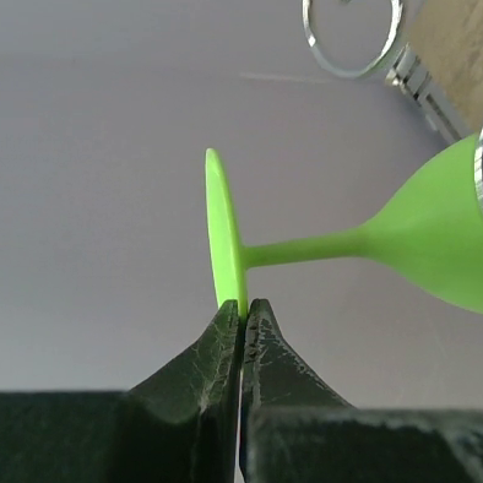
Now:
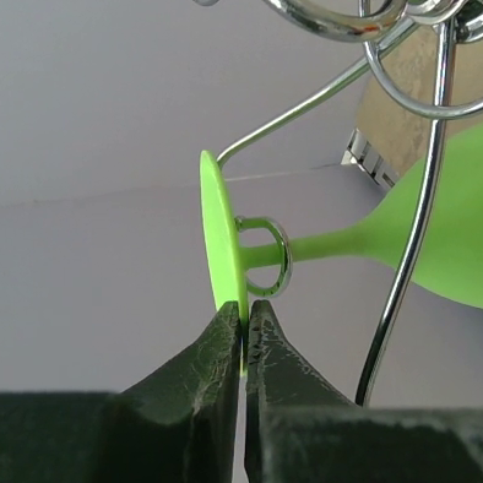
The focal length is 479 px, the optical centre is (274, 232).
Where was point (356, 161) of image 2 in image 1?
[399, 81]
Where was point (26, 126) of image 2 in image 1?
out of view
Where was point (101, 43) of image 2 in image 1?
out of view
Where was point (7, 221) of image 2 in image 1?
[43, 74]
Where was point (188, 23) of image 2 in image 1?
out of view
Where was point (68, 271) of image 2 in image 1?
[100, 132]
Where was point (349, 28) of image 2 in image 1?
moved
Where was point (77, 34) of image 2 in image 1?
out of view
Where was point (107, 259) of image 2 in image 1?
[141, 127]
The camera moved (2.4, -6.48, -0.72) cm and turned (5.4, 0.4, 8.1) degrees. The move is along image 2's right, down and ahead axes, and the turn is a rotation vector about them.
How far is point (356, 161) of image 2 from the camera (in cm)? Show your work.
Match in image 1: (399, 81)
Lens distortion: small
Without the rotation = (399, 81) rotated by (-5.4, -0.4, -8.1) degrees = (373, 114)
Disparity in y = 114 − 161 = -47 px
Pixels from centre = 114 − 232 = -118 px
Depth = (focal length × move down − pixels from centre × move ahead) / disparity = (479 × (-6.48) − (-118) × (-0.72)) / (-47) = (-3103.92 − 84.96) / (-47) = -3188.88 / (-47) = 67.8 cm
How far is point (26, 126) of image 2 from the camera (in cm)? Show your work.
Match in image 1: out of view, so can't triangulate
Depth ≈ 44.3 cm
